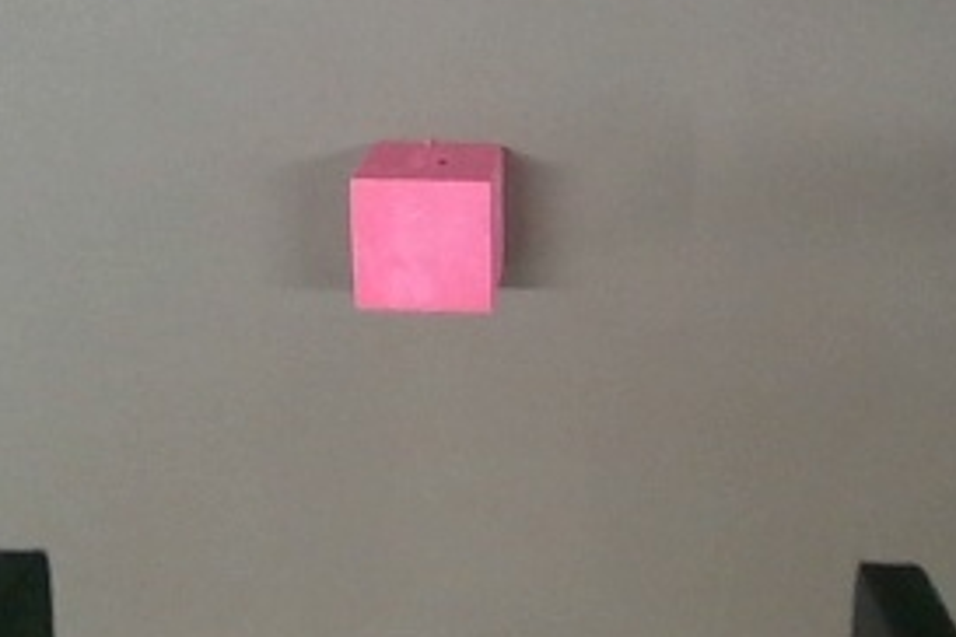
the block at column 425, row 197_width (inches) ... 2.5
